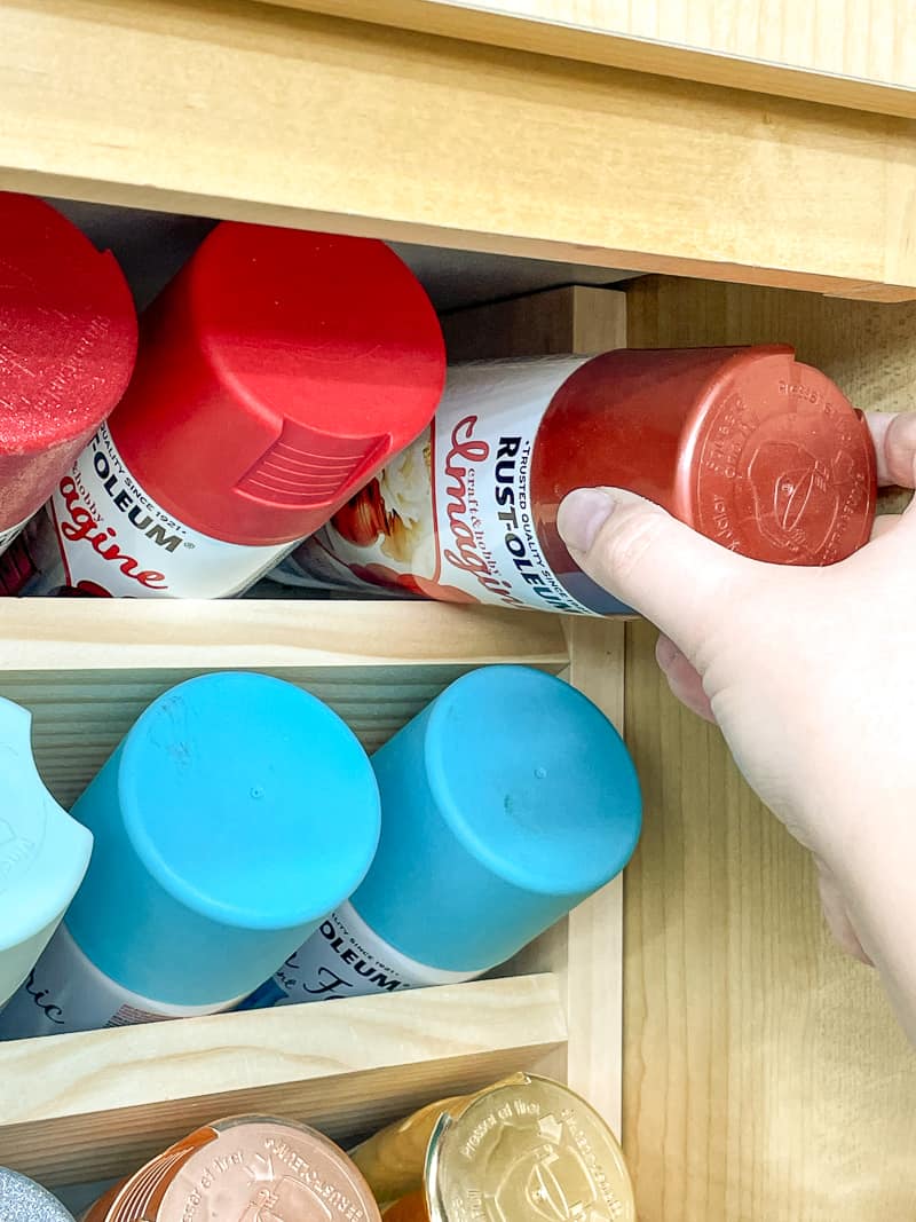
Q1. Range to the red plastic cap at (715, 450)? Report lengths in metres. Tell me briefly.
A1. The red plastic cap at (715, 450) lies at roughly 0.497m from the camera.

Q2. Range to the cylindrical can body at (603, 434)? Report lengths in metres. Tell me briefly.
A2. The cylindrical can body at (603, 434) lies at roughly 0.523m from the camera.

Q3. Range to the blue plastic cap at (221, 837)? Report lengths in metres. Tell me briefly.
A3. The blue plastic cap at (221, 837) lies at roughly 0.538m from the camera.

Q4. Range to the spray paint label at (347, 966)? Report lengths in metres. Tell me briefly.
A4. The spray paint label at (347, 966) lies at roughly 0.596m from the camera.

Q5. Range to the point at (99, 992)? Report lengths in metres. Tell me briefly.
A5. The point at (99, 992) lies at roughly 0.555m from the camera.

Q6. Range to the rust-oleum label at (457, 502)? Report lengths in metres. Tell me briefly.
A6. The rust-oleum label at (457, 502) lies at roughly 0.567m from the camera.

